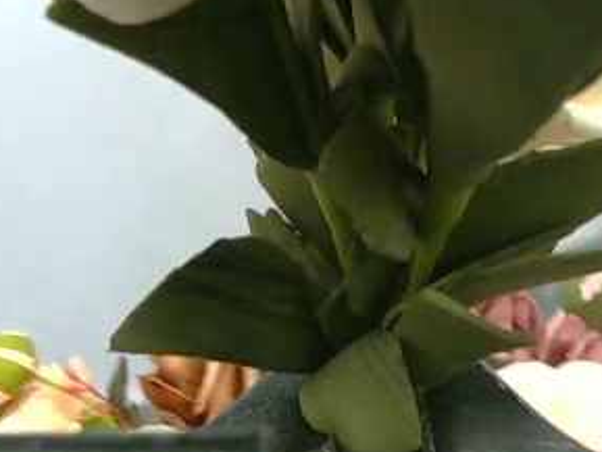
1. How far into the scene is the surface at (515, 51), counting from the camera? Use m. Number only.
0.067
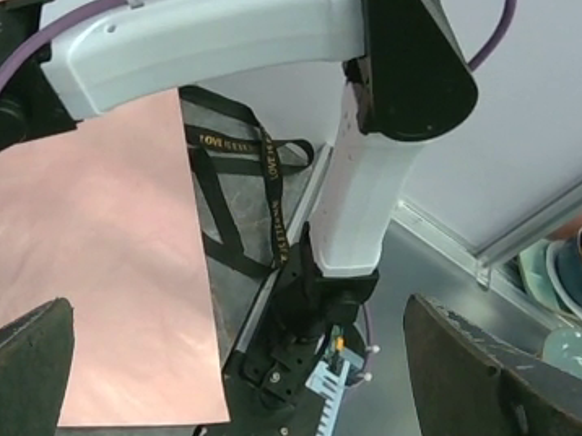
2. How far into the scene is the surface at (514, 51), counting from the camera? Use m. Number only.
0.764
